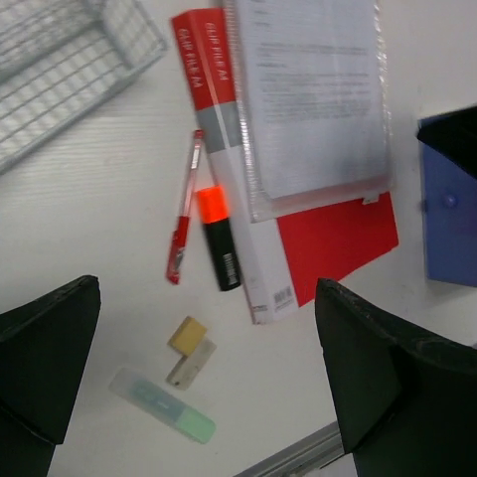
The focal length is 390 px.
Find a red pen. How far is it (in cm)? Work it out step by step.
Location: (179, 240)
Opposite edges: (172, 281), (197, 130)
Size in pixels = √((197 - 172)² + (281 - 130)²) = 153 px
True size ≈ 14.7 cm
Distance from the camera = focal length × true size / size in pixels = 390 × 14.7 / 153 = 37.5 cm
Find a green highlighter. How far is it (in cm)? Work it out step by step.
Location: (134, 388)
Opposite edges: (156, 417), (170, 394)
Size in pixels = √((170 - 156)² + (417 - 394)²) = 27 px
True size ≈ 2.4 cm
Distance from the camera = focal length × true size / size in pixels = 390 × 2.4 / 27 = 34.7 cm
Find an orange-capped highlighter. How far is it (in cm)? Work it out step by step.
Location: (214, 211)
Opposite edges: (208, 188), (232, 288)
Size in pixels = √((232 - 208)² + (288 - 188)²) = 103 px
True size ≈ 10.4 cm
Distance from the camera = focal length × true size / size in pixels = 390 × 10.4 / 103 = 39.4 cm
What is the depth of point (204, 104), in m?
0.367
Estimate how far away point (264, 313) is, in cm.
41.2
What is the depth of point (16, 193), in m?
0.309
